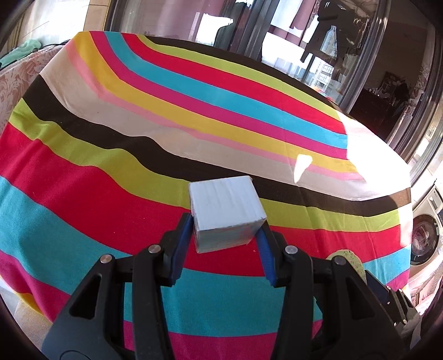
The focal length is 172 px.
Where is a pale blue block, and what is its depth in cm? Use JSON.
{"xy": [226, 213], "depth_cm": 9.0}
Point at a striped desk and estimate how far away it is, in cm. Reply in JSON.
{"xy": [111, 172], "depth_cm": 15.0}
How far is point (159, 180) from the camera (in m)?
0.194
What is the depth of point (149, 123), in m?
0.249
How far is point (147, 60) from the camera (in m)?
0.307
